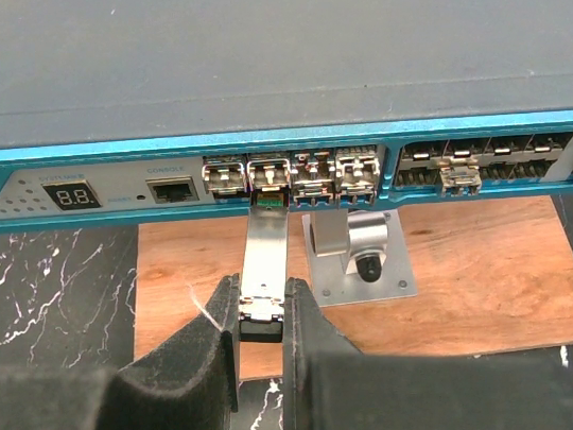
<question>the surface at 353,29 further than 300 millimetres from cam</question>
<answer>No</answer>
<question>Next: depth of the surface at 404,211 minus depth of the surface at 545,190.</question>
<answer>310 millimetres</answer>
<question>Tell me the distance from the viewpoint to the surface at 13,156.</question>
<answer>143 millimetres</answer>
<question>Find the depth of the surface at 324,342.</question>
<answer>89 millimetres</answer>
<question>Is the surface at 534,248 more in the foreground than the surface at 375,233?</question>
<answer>No</answer>
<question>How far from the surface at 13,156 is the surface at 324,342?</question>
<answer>115 millimetres</answer>
